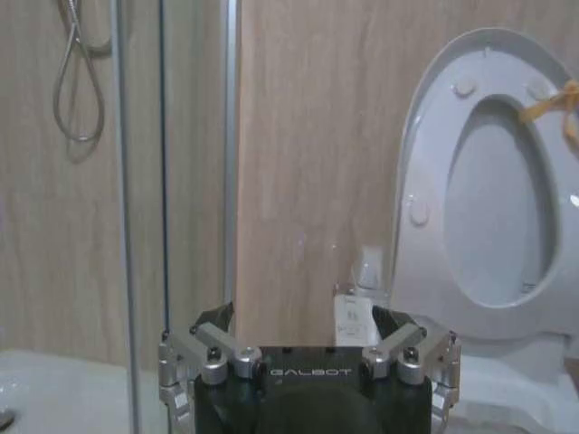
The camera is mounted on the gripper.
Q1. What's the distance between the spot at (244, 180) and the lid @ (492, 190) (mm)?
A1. ~661 millimeters.

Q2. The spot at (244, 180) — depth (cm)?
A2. ~93.7 centimeters.

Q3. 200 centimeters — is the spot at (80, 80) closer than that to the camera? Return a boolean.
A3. True

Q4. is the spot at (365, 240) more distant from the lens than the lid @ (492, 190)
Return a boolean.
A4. True

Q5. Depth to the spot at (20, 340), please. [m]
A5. ~1.039 meters.

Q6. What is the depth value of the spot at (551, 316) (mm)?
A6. ~524 millimeters.

